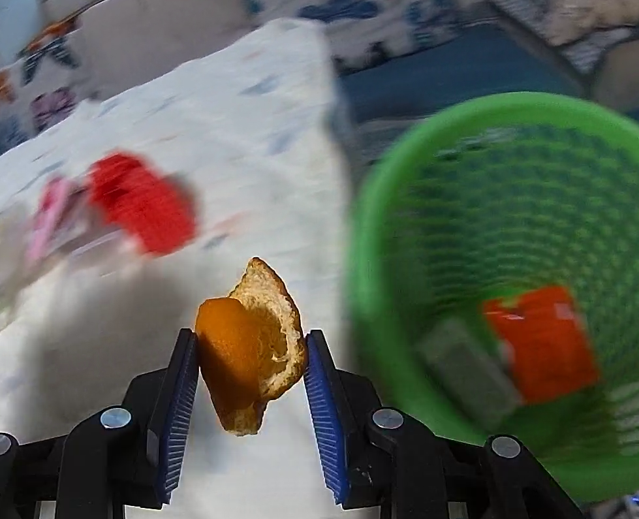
Prompt: Camera distance of point (47, 368)? Reply in plain English.
Response: It's roughly 23 centimetres from the lens.

Prompt: is the camera less than 66 centimetres away from point (132, 68)
(Y/N)
Response: N

Prompt: Tell me how far it is between point (24, 295) and point (296, 416). Reply in plain English.
Response: About 28 centimetres apart.

Prompt: whats closer to the camera point (24, 295) or point (50, 152)
Reply in plain English.
Response: The closer one is point (24, 295).

